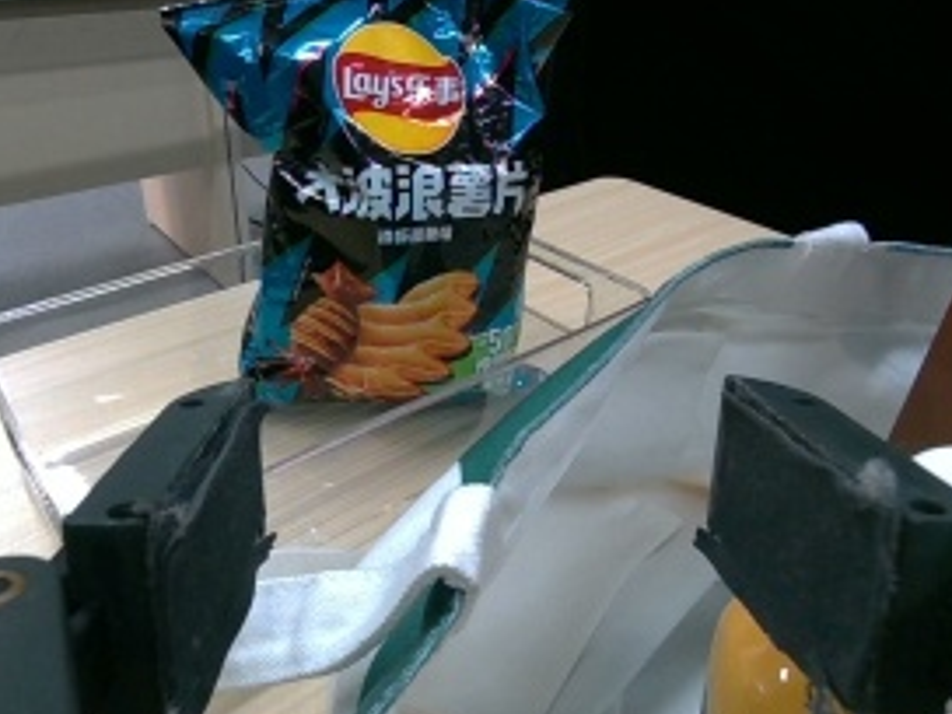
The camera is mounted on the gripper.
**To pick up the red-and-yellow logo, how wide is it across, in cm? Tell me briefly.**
Best guess: 6 centimetres.

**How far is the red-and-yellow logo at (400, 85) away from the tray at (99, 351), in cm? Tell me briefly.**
roughly 24 centimetres

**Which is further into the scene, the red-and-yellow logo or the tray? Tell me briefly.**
The farther one is the tray.

